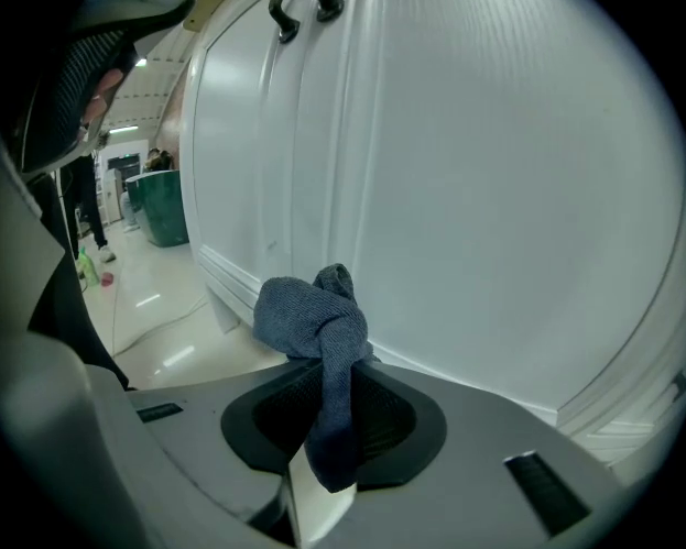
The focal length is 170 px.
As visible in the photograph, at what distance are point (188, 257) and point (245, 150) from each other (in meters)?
1.043

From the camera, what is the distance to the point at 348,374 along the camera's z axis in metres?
0.090

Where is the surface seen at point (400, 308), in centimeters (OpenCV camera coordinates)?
(3.8, 2.3, 10.8)

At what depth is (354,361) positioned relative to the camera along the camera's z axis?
93 millimetres

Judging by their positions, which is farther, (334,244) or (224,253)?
(224,253)

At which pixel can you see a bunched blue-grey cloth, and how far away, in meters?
(314,320), 0.098 meters

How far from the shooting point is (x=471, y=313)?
0.084m

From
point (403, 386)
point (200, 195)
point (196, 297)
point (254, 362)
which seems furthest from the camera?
point (196, 297)

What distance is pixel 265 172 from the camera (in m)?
0.122

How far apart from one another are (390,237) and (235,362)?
0.454 meters

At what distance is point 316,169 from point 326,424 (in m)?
0.165

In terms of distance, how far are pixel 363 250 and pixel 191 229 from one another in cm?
39.7

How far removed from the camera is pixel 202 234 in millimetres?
253

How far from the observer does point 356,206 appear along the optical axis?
0.096 metres

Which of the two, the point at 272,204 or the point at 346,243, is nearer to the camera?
the point at 346,243

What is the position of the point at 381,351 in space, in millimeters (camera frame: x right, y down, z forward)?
(32, 64, 129)

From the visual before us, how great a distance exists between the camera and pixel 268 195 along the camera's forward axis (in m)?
0.129

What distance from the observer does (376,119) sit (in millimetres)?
69
